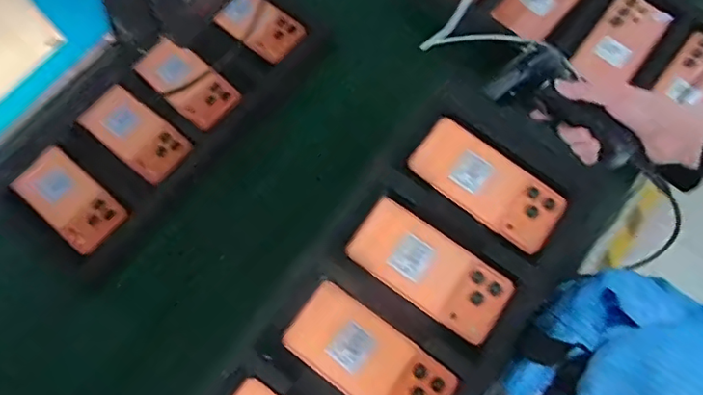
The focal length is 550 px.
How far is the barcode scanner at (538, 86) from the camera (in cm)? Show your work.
Edge pixels: (493, 76), (638, 160)
Real size: about 18.0 cm
Size in pixels = sqrt((638 - 493)^2 + (160 - 76)^2) = 168 px
Distance from the camera = focal length * real size / size in pixels = 550 * 18.0 / 168 = 58.9 cm
